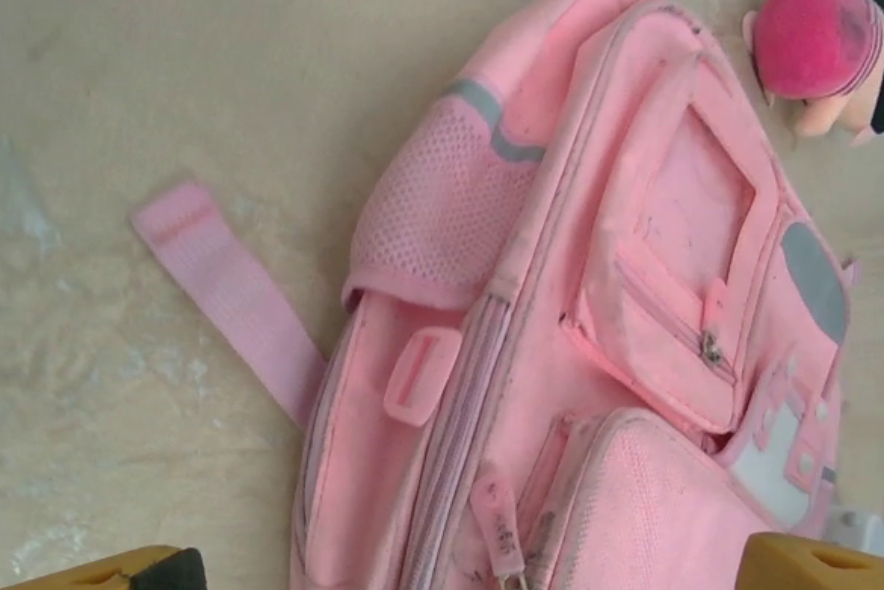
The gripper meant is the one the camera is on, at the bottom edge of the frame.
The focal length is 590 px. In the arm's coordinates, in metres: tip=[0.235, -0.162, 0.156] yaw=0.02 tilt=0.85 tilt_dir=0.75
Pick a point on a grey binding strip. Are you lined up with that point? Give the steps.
Grey binding strip: at (466, 90)
Going straight down, the gripper lands at: (200, 477)
Gap right in the picture ≈ 0.078 m
Gap up in the picture ≈ 0.142 m
Picture right, in the arm's axes = (cos(yaw), sin(yaw)) = (cos(0.02), sin(0.02)) = (1.000, 0.020)
Picture up, in the arm's axes = (-sin(yaw), cos(yaw)) = (-0.020, 1.000)
Move = gap right × picture right + gap up × picture up = 0.078 × (1.000, 0.020) + 0.142 × (-0.020, 1.000) = (0.075, 0.144) m
Target = tip + move = (0.235, -0.162) + (0.075, 0.144) = (0.310, -0.018) m
Length of the move = √(0.075² + 0.144²) = 0.162 m
Lined up (within 0.02 m)? 0.162 ≥ 0.02, so no
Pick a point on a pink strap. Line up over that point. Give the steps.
Pink strap: at (186, 233)
Going straight down, the gripper lands at: (200, 477)
Gap right in the picture ≈ -0.007 m
Gap up in the picture ≈ 0.084 m
Picture right, in the arm's axes = (cos(yaw), sin(yaw)) = (cos(0.02), sin(0.02)) = (1.000, 0.020)
Picture up, in the arm's axes = (-sin(yaw), cos(yaw)) = (-0.020, 1.000)
Move = gap right × picture right + gap up × picture up = -0.007 × (1.000, 0.020) + 0.084 × (-0.020, 1.000) = (-0.009, 0.084) m
Target = tip + move = (0.235, -0.162) + (-0.009, 0.084) = (0.226, -0.078) m
Length of the move = √((-0.009)² + 0.084²) = 0.084 m
Lined up already (within 0.02 m)? 0.084 ≥ 0.02, so no
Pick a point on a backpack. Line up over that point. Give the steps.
Backpack: at (576, 392)
Going straight down, the gripper lands at: (200, 477)
Gap right in the picture ≈ 0.110 m
Gap up in the picture ≈ 0.029 m
Picture right, in the arm's axes = (cos(yaw), sin(yaw)) = (cos(0.02), sin(0.02)) = (1.000, 0.020)
Picture up, in the arm's axes = (-sin(yaw), cos(yaw)) = (-0.020, 1.000)
Move = gap right × picture right + gap up × picture up = 0.110 × (1.000, 0.020) + 0.029 × (-0.020, 1.000) = (0.109, 0.031) m
Target = tip + move = (0.235, -0.162) + (0.109, 0.031) = (0.344, -0.131) m
Length of the move = √(0.109² + 0.031²) = 0.113 m
Lined up already (within 0.02 m)? 0.113 ≥ 0.02, so no
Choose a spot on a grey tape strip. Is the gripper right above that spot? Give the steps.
Grey tape strip: at (815, 276)
Going straight down, the gripper lands at: (200, 477)
Gap right in the picture ≈ 0.317 m
Gap up in the picture ≈ 0.096 m
Picture right, in the arm's axes = (cos(yaw), sin(yaw)) = (cos(0.02), sin(0.02)) = (1.000, 0.020)
Picture up, in the arm's axes = (-sin(yaw), cos(yaw)) = (-0.020, 1.000)
Move = gap right × picture right + gap up × picture up = 0.317 × (1.000, 0.020) + 0.096 × (-0.020, 1.000) = (0.315, 0.102) m
Target = tip + move = (0.235, -0.162) + (0.315, 0.102) = (0.550, -0.060) m
Length of the move = √(0.315² + 0.102²) = 0.331 m
Lined up (within 0.02 m)? 0.331 ≥ 0.02, so no
